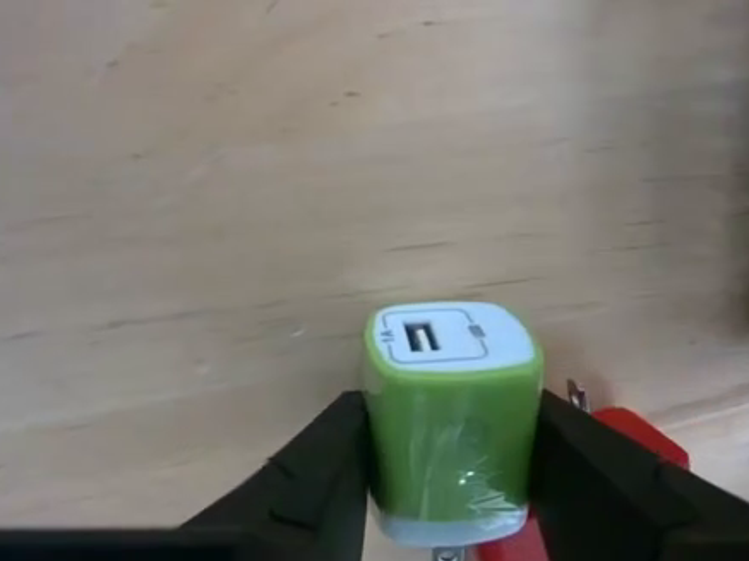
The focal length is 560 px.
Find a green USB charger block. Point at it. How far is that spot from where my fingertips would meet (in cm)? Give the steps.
Where the fingertips would meet: at (452, 411), depth ≈ 11.0 cm
Green USB charger block: at (451, 421), depth ≈ 8.3 cm
Ahead = object depth - fingertip depth = 8.3 - 11.0 = -2.7 cm
Right of the fingertips ≈ -0.2 cm
Down from the fingertips ≈ -0.3 cm
Total distance = sqrt(ahead^2 + right^2 + down^2) = sqrt((-2.7)^2 + (-0.2)^2 + (-0.3)^2) = 2.7 cm
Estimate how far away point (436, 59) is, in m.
0.090
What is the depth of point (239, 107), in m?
0.087
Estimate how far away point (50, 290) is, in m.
0.092
